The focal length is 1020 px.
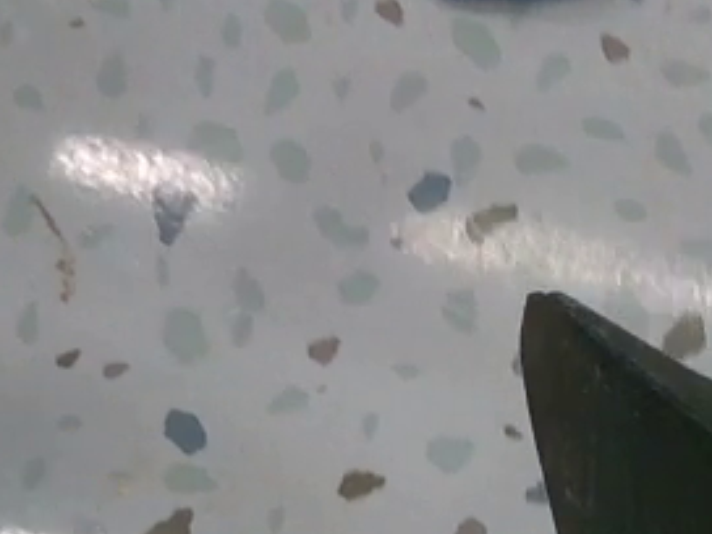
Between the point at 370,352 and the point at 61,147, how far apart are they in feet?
0.417

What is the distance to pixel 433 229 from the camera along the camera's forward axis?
34.9 cm

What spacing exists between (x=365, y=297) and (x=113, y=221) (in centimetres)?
8.9

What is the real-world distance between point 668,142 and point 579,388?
0.248m

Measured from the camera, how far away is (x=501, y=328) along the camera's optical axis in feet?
1.142

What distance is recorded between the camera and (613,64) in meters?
0.355

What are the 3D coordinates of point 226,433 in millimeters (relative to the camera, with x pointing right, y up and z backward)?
(-43, -54, -343)

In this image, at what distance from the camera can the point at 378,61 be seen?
35.2cm

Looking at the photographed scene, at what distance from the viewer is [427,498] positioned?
34.4 cm

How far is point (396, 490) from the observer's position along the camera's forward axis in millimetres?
343

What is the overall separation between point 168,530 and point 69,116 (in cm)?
14.3

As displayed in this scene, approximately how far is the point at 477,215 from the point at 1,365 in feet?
0.553

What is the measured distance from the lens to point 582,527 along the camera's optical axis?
12.7 centimetres

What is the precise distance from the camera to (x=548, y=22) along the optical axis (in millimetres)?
355

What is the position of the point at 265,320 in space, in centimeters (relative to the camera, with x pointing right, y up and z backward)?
(-3.1, -1.7, -34.5)

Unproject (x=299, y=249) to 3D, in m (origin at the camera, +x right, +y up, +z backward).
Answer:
(-0.019, 0.006, -0.347)

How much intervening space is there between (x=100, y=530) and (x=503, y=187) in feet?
0.576

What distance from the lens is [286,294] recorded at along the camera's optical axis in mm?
346
